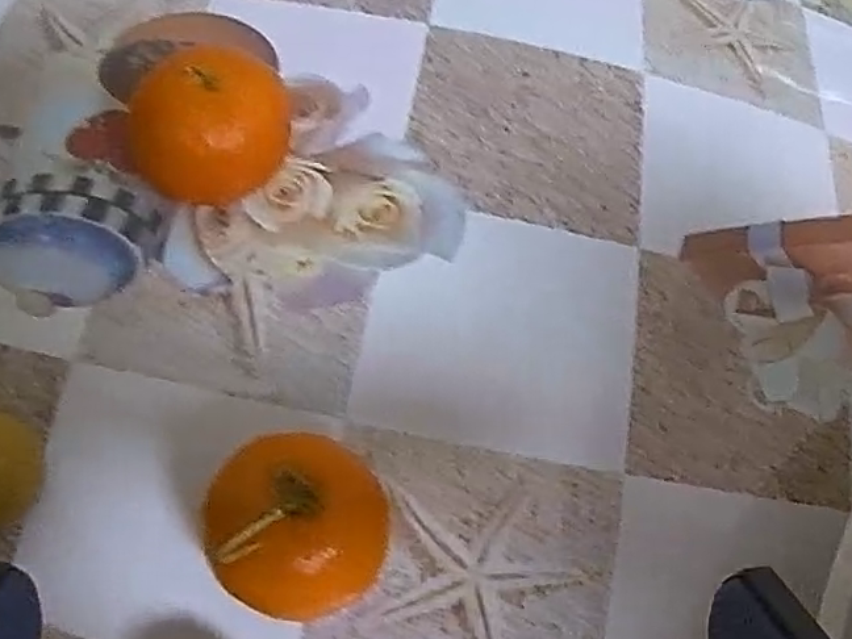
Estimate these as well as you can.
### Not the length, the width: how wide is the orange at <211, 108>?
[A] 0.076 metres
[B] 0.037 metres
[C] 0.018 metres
[B]

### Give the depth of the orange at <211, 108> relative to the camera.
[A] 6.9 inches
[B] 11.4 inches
[A]

